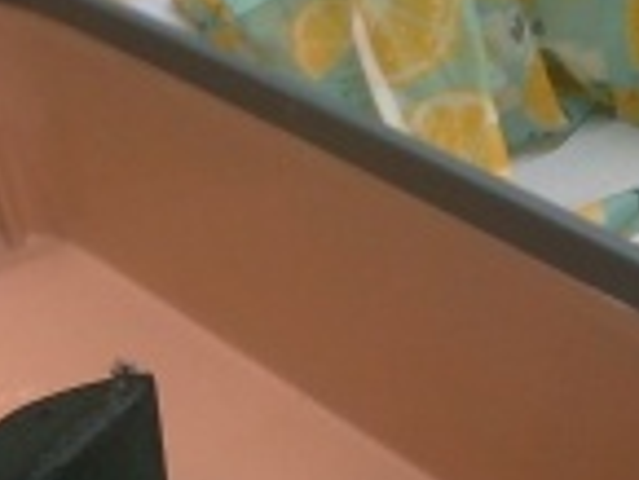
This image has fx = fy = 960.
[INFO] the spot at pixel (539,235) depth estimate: 18.5cm
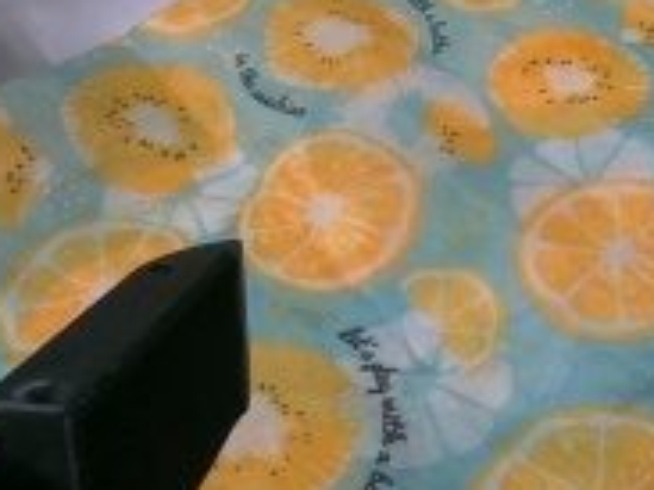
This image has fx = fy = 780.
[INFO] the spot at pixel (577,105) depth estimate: 22.0cm
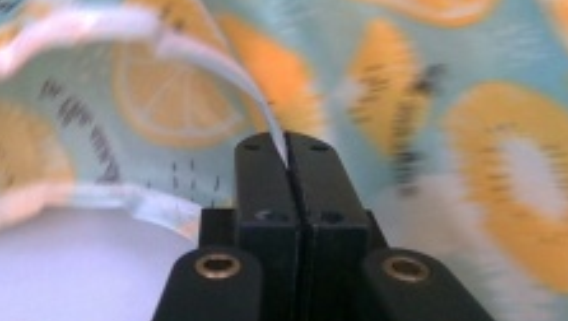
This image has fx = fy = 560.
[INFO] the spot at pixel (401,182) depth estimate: 10.4cm
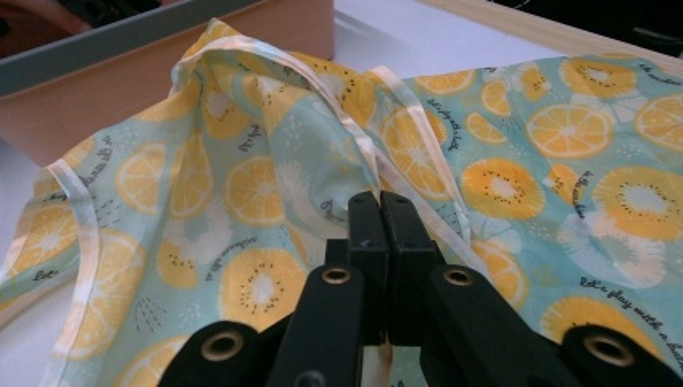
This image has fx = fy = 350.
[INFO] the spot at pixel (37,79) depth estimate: 18.8cm
